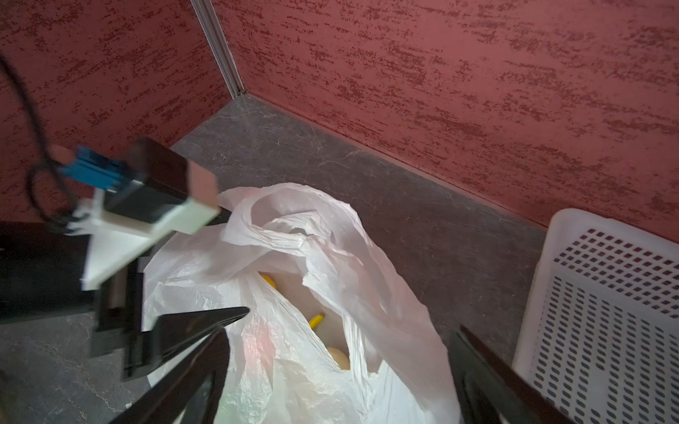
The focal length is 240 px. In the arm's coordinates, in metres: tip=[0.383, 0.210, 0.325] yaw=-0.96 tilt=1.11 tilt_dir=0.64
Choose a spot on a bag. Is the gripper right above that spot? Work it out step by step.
Bag: pixel (281, 390)
Spot straight below the gripper: (349, 380)
Offset right in the picture: about -0.084 m
Offset up in the picture: about -0.010 m
Picture right, in the arm's axes = (cos(yaw), sin(yaw)) = (cos(-0.96), sin(-0.96)) = (0.574, -0.819)
Picture up, in the arm's axes = (-sin(yaw), cos(yaw)) = (0.819, 0.574)
Move = offset right * picture right + offset up * picture up = -0.084 * (0.574, -0.819) + (-0.010) * (0.819, 0.574) = (-0.056, 0.063) m
Goal = tip + move = (0.383, 0.210) + (-0.056, 0.063) = (0.327, 0.273) m
Distance to move = sqrt((-0.056)^2 + 0.063^2) = 0.084 m
Lined up (within 0.02 m)? 0.084 >= 0.02, so no
